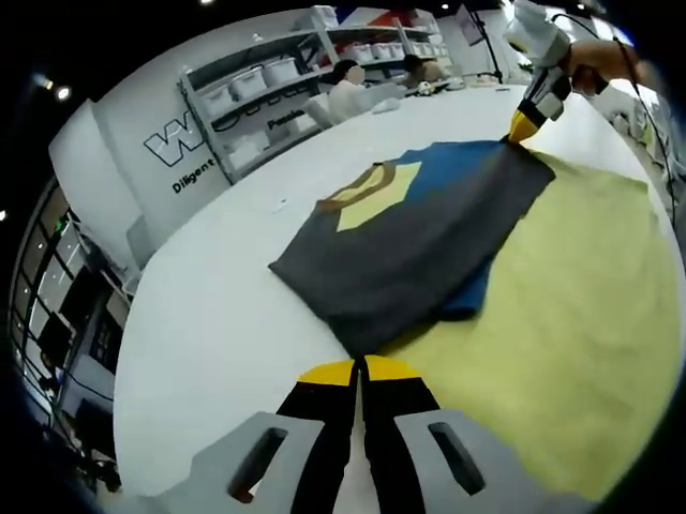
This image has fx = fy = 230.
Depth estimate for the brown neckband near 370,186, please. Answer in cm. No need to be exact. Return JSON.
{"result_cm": 29}
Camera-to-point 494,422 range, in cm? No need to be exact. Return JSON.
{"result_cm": 7}
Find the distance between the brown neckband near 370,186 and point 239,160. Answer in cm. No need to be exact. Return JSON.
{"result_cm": 183}
